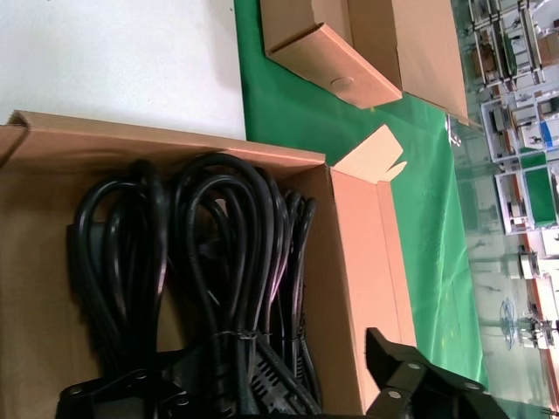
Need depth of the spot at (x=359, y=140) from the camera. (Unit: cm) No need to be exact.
40
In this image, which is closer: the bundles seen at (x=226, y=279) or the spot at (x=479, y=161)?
bundles seen at (x=226, y=279)
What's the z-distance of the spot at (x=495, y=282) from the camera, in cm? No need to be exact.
410
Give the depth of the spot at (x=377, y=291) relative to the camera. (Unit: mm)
336
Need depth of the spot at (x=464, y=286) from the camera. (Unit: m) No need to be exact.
0.65
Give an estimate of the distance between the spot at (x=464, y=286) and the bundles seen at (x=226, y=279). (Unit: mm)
624
